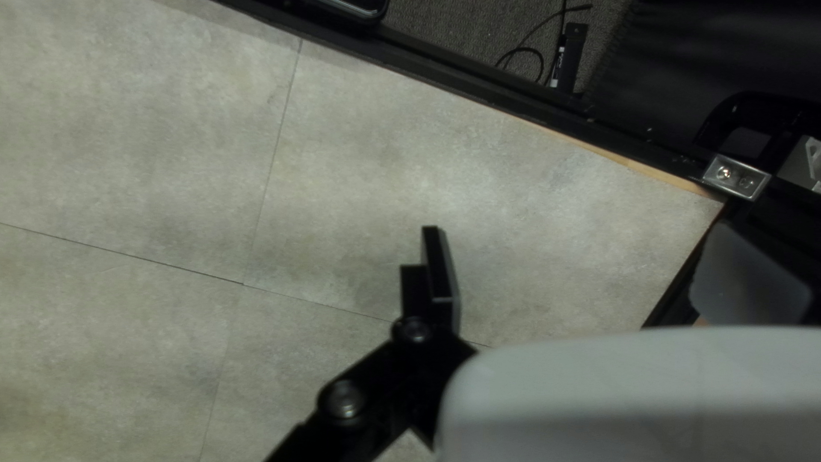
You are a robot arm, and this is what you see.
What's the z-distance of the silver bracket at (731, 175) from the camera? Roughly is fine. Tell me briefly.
Measured from the camera, the silver bracket at (731, 175) is 30 cm away.
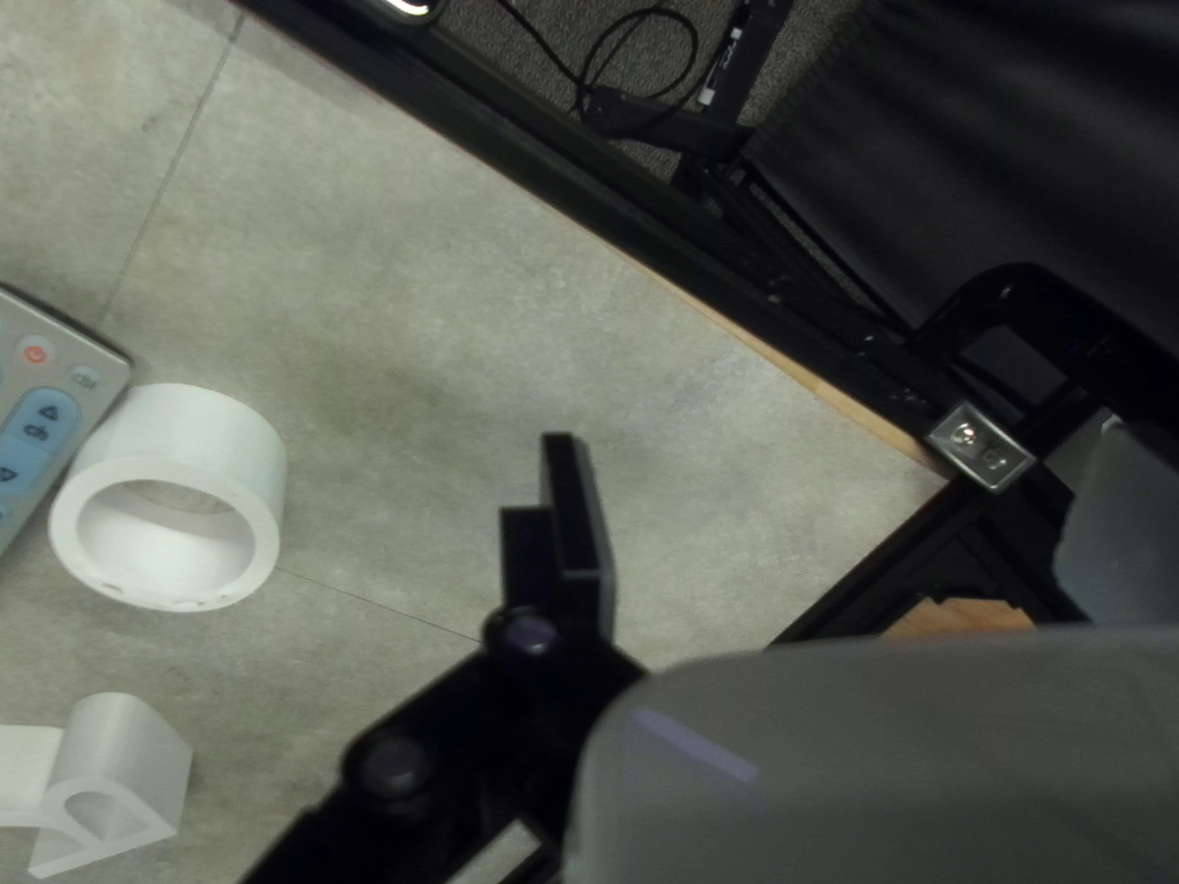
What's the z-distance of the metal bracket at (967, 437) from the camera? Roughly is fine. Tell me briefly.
Measured from the camera, the metal bracket at (967, 437) is 32 cm away.
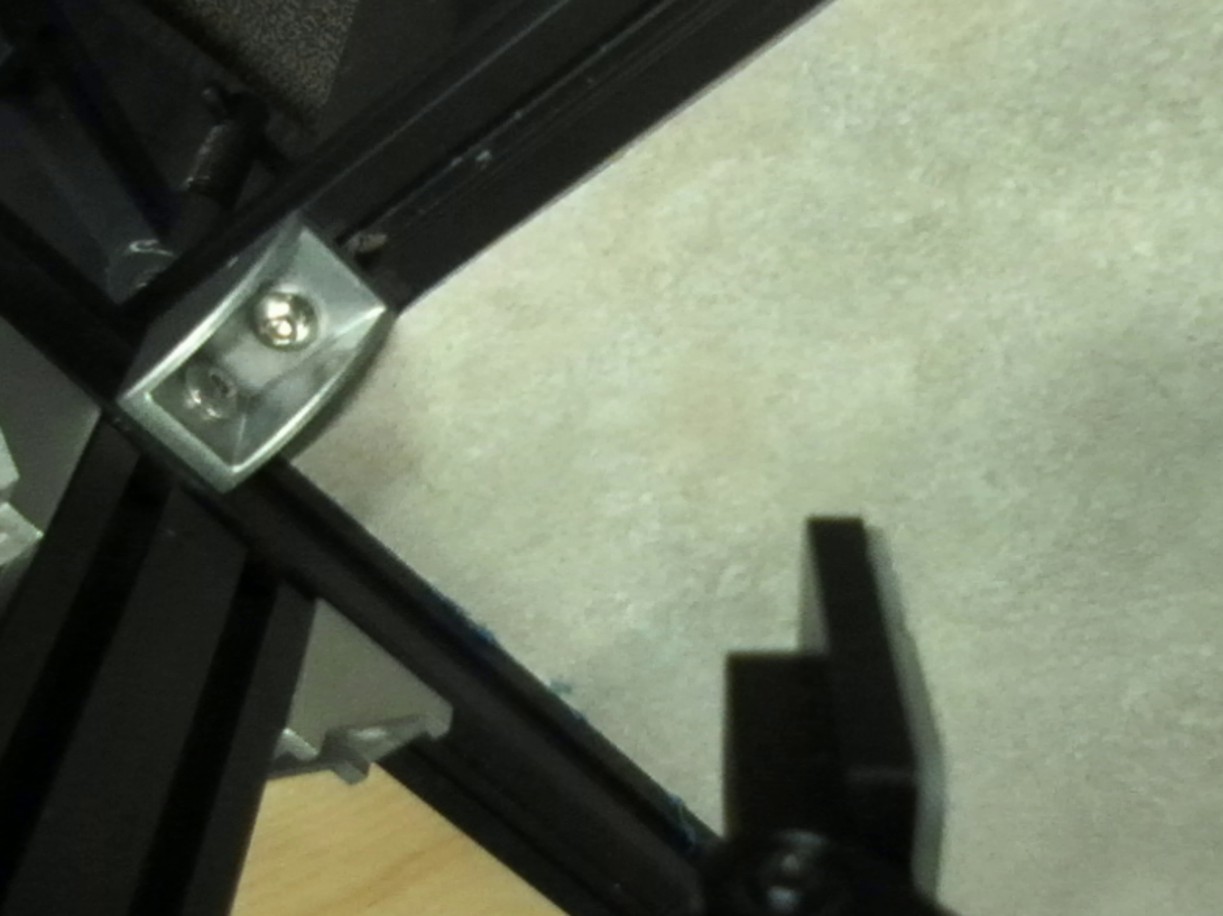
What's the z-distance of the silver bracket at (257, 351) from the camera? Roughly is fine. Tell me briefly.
Measured from the camera, the silver bracket at (257, 351) is 23 cm away.
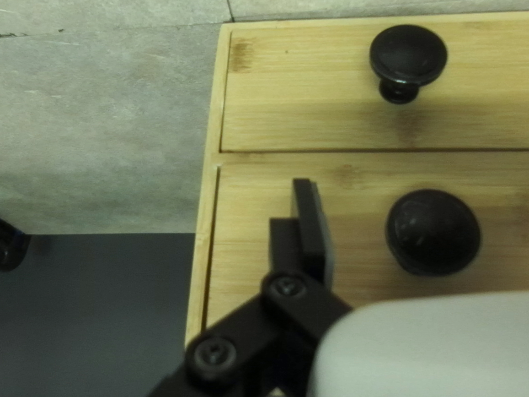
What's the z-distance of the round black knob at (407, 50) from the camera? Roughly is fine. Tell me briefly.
Measured from the camera, the round black knob at (407, 50) is 20 cm away.
